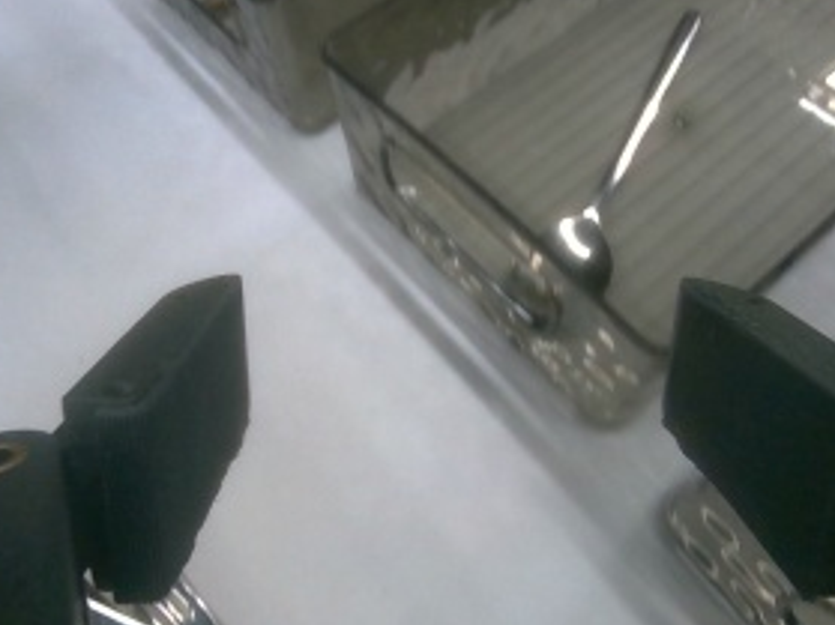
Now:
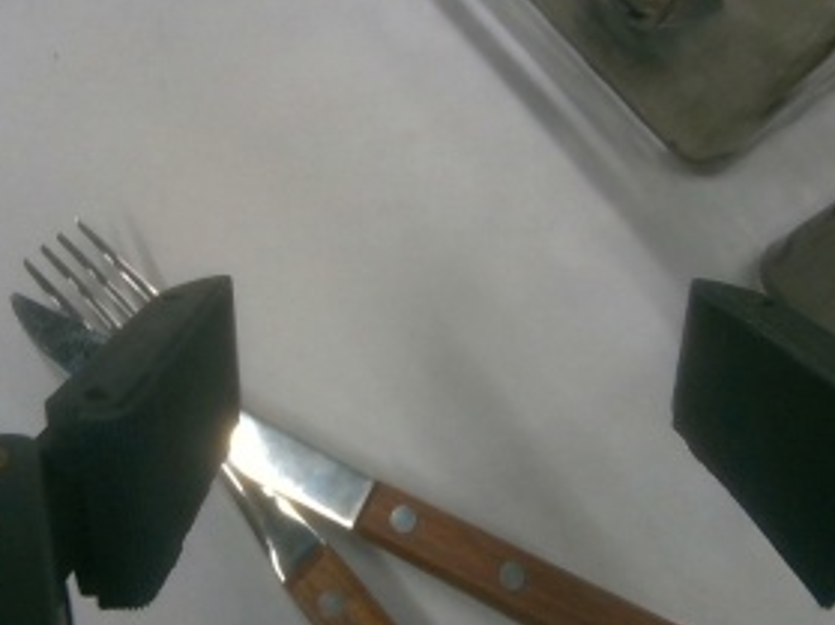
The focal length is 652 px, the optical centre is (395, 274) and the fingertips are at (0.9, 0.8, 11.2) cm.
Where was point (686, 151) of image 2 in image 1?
[595, 416]
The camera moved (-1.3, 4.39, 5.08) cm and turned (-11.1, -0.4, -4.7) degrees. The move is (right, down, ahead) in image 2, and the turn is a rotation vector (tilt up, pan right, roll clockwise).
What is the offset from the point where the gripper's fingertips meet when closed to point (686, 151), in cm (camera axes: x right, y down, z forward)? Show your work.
In image 1: (595, 416)
Lens distortion: small
Corrected for the turn = (595, 416) rotated by (11.1, 0.4, 4.7) degrees = (588, 303)
Parallax in y = 303 − 151 = 152 px
Pixels from centre = 303 − 274 = 29 px
Depth = (focal length × move down − pixels from centre × move ahead) ÷ parallax = (652 × 4.39 − 29 × 5.08) ÷ 152 = (2862.28 − 147.32) ÷ 152 = 2714.96 ÷ 152 = 17.9 cm
Right of the camera = (x − centre x) × depth ÷ focal length = (686 − 395) × 17.9 ÷ 652 = 8.0 cm
Down from the camera = (y − centre y) × depth ÷ focal length = (151 − 274) × 17.9 ÷ 652 = -3.4 cm
From the fingertips = (right, down, depth) − fingertips = (8.0, -3.4, 17.9) − (0.9, 0.8, 11.2) = (7.1, -4.2, 6.7) cm
If I closed now, would that point be between the fingertips? no
